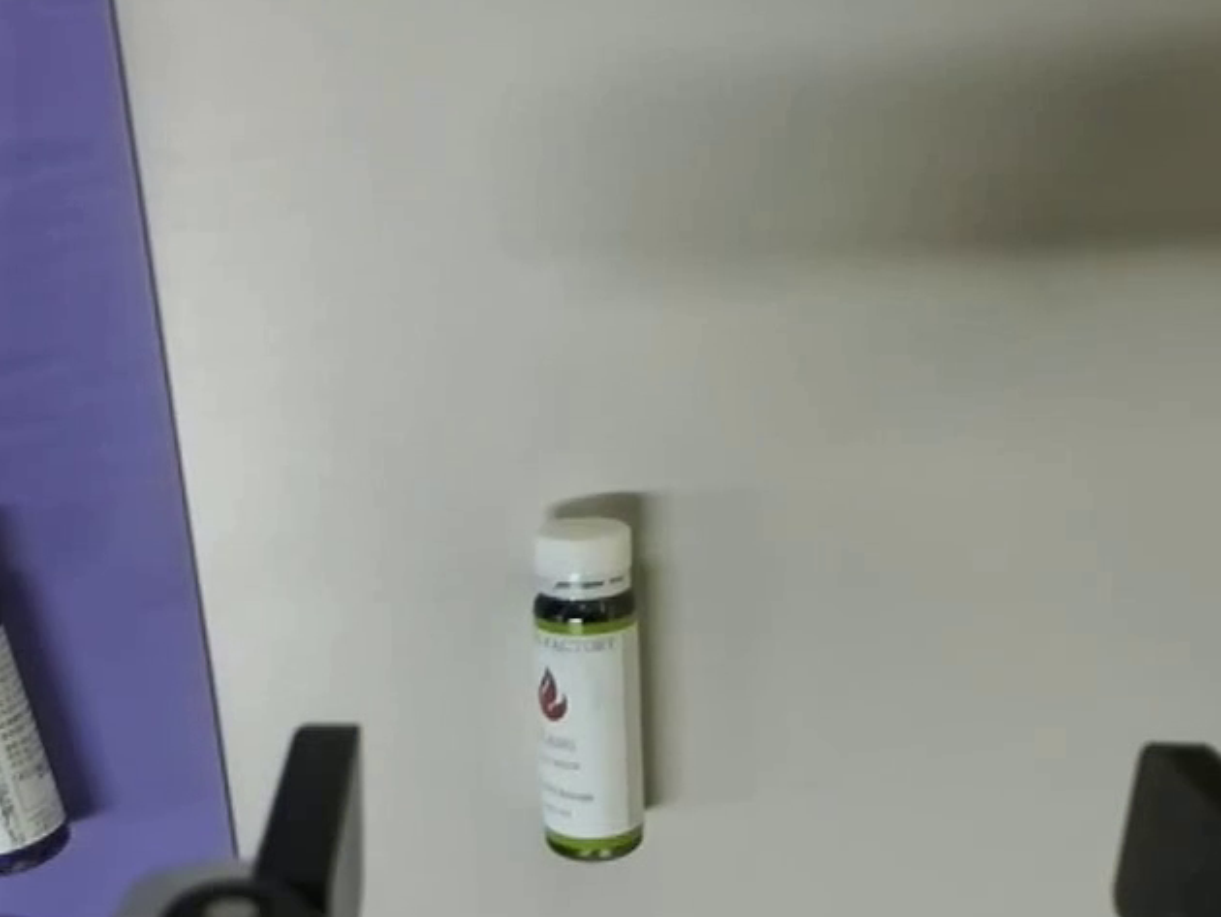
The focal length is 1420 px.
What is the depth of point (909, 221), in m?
0.31
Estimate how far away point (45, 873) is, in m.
0.35
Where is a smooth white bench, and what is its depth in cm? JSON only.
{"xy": [1078, 561], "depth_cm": 33.4}
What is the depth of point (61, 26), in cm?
29.6
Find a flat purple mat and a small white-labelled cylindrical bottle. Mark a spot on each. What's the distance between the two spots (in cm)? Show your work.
Flat purple mat: at (31, 270), depth ~ 31.0 cm
Small white-labelled cylindrical bottle: at (592, 696), depth ~ 31.9 cm
Difference across the image ~ 15.4 cm
Depth difference = 31.9 - 31.0 = 0.9 cm
Total distance = sqrt(difference across the image**2 + depth difference**2) = sqrt(15.4**2 + 0.9**2) = 15.4 cm
